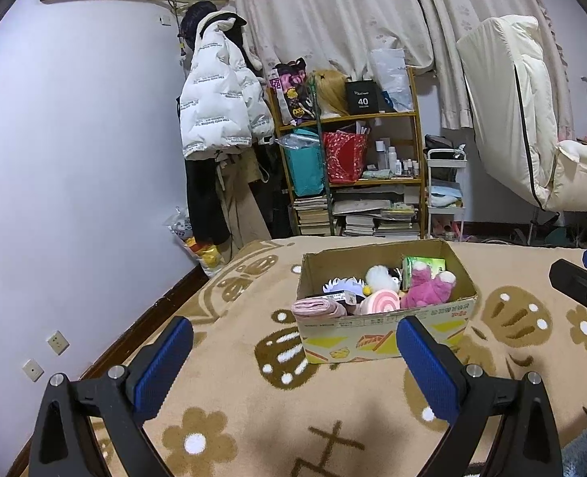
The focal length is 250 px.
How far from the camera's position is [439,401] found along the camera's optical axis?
0.200 ft

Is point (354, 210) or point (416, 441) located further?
point (354, 210)

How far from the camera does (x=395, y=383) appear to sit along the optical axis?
276 millimetres

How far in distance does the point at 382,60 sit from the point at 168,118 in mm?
1166

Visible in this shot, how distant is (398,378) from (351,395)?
0.07m

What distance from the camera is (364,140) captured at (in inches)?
42.74

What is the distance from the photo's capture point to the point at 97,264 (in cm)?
87.4

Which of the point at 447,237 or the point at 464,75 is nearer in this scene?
the point at 464,75

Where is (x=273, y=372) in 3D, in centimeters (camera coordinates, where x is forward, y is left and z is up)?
(33.2, 3.0, -20.0)

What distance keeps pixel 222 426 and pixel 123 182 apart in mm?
1166

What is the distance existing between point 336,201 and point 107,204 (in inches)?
45.40

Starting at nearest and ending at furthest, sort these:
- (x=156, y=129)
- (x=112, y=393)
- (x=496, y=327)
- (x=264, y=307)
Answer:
(x=112, y=393), (x=496, y=327), (x=264, y=307), (x=156, y=129)

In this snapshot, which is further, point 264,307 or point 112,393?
point 264,307

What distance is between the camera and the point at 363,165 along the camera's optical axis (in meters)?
1.16

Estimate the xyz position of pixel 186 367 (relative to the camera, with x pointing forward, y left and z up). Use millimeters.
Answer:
(353, 182, -217)

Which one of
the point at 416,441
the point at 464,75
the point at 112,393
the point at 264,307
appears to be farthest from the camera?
the point at 464,75

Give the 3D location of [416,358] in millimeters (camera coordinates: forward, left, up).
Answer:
(84, -51, -49)

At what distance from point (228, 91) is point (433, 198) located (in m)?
1.02

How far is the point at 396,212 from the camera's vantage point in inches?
46.22

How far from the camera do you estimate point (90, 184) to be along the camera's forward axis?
0.83m

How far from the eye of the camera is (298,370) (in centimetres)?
33.3

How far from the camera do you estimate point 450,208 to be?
1.01 meters

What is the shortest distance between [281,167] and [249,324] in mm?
1065
